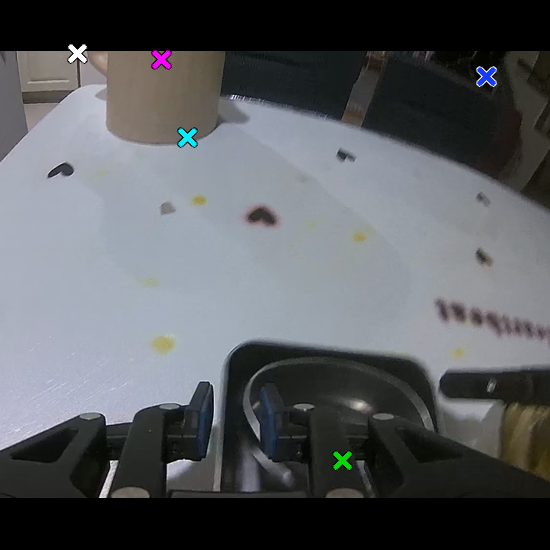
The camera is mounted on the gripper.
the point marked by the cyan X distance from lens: 0.397 m
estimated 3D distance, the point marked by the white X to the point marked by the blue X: 2.313 m
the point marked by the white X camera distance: 1.596 m
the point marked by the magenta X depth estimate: 0.309 m
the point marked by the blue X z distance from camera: 1.566 m
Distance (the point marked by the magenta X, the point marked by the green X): 0.375 m
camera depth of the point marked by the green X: 0.070 m
